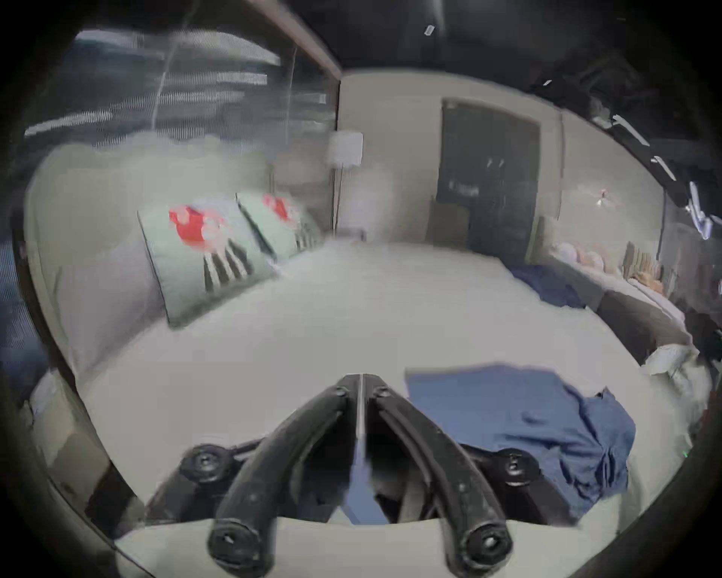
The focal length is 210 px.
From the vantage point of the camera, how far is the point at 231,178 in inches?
38.20

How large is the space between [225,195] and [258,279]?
704 mm

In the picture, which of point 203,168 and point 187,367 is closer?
point 187,367

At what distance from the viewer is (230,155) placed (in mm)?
925

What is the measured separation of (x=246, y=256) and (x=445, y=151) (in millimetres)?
2742

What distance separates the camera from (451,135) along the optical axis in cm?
212.6

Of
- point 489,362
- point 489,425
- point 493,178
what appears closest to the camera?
point 489,425

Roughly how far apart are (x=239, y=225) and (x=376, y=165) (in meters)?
2.388

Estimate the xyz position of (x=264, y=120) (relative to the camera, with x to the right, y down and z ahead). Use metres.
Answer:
(-0.707, -1.240, 1.150)

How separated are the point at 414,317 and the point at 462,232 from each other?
1.554 m

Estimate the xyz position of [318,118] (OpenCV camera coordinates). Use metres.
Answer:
(-0.480, -1.936, 1.889)

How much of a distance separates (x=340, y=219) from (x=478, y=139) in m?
2.205

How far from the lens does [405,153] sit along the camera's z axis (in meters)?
2.363

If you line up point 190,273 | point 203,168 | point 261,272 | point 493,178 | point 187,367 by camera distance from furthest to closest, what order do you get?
point 493,178, point 203,168, point 261,272, point 190,273, point 187,367

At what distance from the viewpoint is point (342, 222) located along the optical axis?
2890 millimetres

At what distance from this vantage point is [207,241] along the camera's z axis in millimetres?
519

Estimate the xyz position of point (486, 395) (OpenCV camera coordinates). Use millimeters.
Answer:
(221, 187, 307)

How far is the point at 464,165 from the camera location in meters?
2.258

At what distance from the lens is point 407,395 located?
322mm

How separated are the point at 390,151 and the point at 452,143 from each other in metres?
0.813

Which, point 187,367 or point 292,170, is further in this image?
point 292,170

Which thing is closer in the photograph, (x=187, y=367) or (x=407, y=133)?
(x=187, y=367)

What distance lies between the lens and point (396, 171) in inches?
97.72
